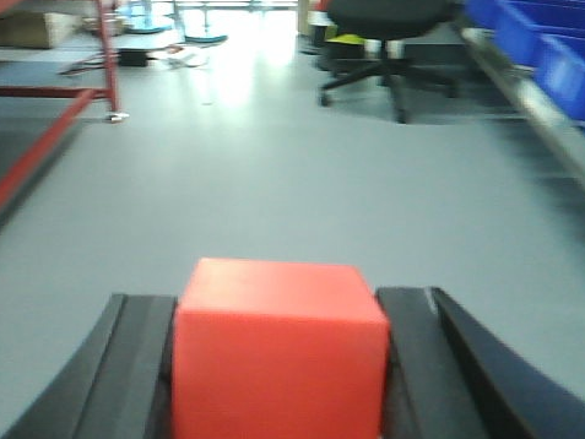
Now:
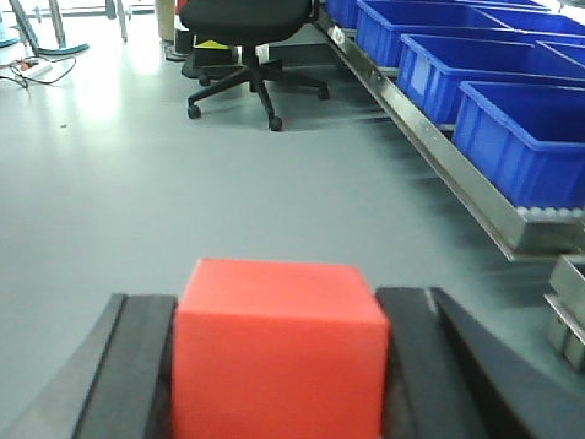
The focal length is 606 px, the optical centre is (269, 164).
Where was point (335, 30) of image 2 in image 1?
[472, 29]
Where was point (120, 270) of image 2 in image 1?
[248, 230]
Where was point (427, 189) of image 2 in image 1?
[552, 191]
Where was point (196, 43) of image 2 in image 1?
[332, 37]
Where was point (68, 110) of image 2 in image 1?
[210, 91]
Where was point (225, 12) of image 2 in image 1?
[366, 8]
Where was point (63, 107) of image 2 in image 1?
[206, 87]
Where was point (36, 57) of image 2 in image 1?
[185, 42]
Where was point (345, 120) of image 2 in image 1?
[471, 118]
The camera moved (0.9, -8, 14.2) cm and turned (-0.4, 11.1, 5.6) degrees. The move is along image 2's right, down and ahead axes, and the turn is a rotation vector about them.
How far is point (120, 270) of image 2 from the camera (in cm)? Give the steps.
Match in image 1: (248, 230)
Lens distortion: small
Corrected for the turn = (248, 230) rotated by (0.4, -11.1, -5.6) degrees = (135, 235)
Shift in y = 235 − 270 = -35 px
Pixels from centre = 235 − 164 = 71 px
Depth = (focal length × move down − pixels from centre × move ahead) ÷ shift = (606 × (-8) − 71 × 14.2) ÷ (-35) = (-4848 − 1008.2) ÷ (-35) = -5856.2 ÷ (-35) = 167.3 cm
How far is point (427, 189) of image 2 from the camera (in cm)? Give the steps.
Match in image 1: (552, 191)
Lens distortion: small
Corrected for the turn = (552, 191) rotated by (0.4, -11.1, -5.6) degrees = (420, 165)
Shift in y = 165 − 189 = -24 px
Pixels from centre = 165 − 164 = 1 px
Depth = (focal length × move down − pixels from centre × move ahead) ÷ shift = (606 × (-8) − 1 × 14.2) ÷ (-24) = (-4848 − 14.2) ÷ (-24) = -4862.2 ÷ (-24) = 202.6 cm
